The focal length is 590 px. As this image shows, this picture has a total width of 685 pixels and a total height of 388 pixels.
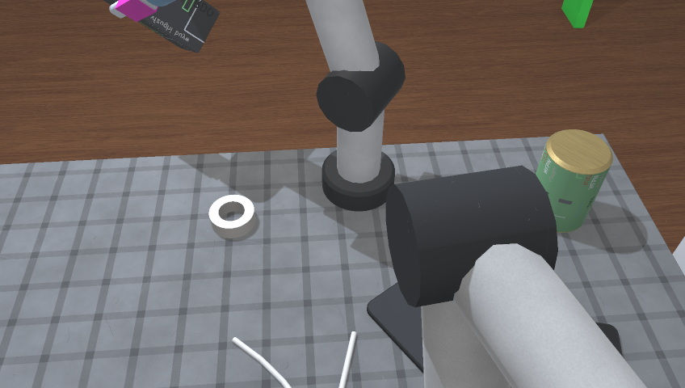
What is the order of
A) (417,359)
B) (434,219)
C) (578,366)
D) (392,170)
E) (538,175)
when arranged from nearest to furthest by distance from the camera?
1. (578,366)
2. (434,219)
3. (417,359)
4. (538,175)
5. (392,170)

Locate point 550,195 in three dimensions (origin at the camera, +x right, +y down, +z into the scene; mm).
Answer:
(243, 1, 694)

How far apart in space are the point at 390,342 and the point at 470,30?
180.9 cm

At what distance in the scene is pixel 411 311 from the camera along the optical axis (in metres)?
0.645

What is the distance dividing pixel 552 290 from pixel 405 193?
0.225 ft

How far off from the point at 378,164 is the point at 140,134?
4.150 feet

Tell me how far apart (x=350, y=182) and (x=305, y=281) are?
13.9 centimetres

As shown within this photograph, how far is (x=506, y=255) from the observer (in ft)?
0.781

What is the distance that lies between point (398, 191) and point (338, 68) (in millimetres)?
396

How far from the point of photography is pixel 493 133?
181.8 centimetres

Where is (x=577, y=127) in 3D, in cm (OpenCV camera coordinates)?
(73.0, -20.7, 184.1)

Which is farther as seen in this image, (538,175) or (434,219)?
(538,175)

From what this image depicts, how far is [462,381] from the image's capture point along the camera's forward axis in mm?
272

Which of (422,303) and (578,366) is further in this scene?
(422,303)

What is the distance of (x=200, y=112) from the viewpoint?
1877mm

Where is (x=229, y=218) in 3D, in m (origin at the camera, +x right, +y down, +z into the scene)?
(-0.141, 0.031, 0.744)

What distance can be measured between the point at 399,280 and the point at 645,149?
1745mm

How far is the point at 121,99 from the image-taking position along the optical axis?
191.8 centimetres

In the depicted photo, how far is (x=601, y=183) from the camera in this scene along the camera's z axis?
0.676m

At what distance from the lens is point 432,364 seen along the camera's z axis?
28.0 centimetres

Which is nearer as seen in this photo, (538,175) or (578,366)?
(578,366)

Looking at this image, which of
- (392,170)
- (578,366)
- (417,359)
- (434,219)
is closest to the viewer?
(578,366)

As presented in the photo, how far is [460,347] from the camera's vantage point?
26.5cm
